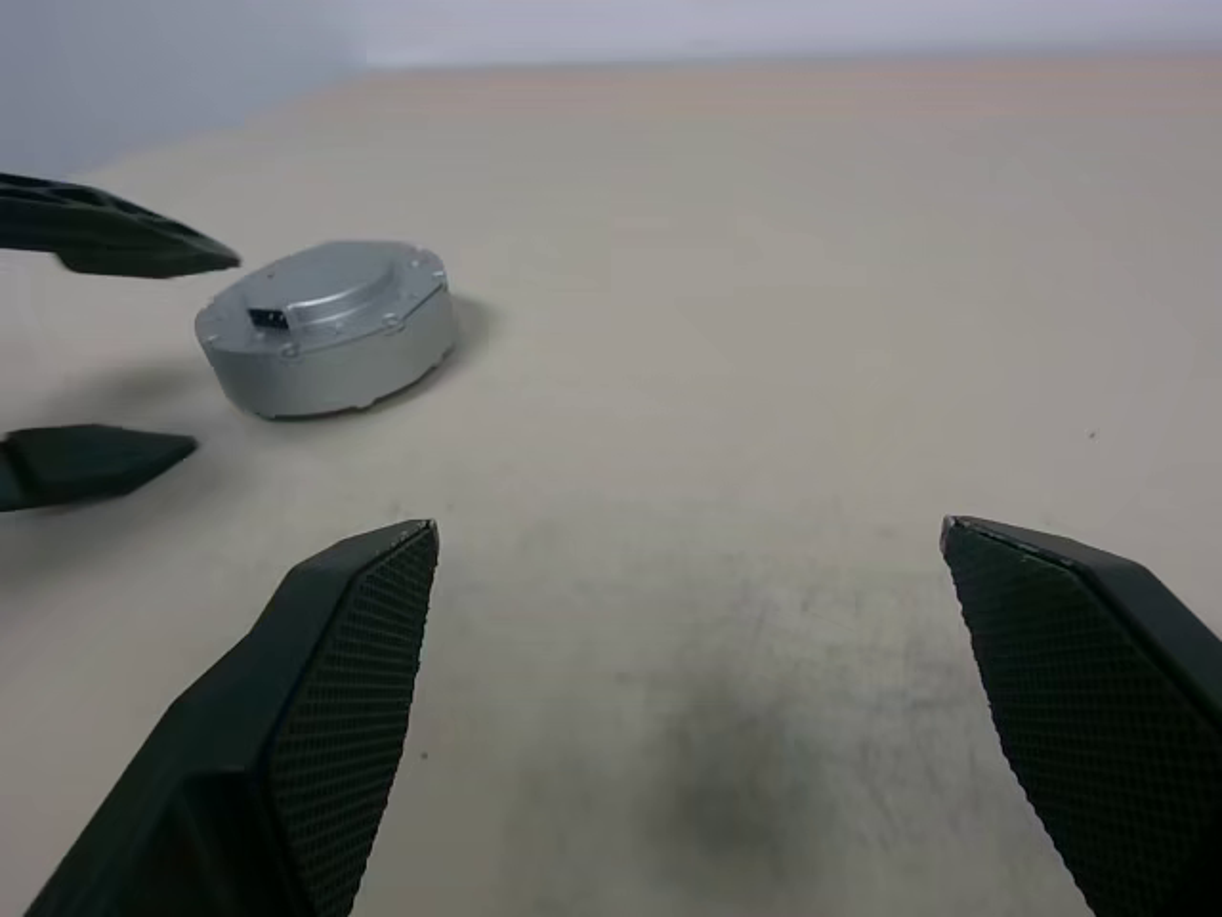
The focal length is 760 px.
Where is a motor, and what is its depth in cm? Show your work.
Pixel: (329, 325)
Endpoints: (216, 376), (448, 283)
Size in the image = sqrt((448 - 216)^2 + (376 - 283)^2) = 250 px
True size ≈ 8.8 cm
Distance from the camera = focal length * true size / size in the image = 760 * 8.8 / 250 = 26.8 cm
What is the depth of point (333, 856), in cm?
6.7
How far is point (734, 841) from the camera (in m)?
0.136
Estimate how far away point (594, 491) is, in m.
0.216
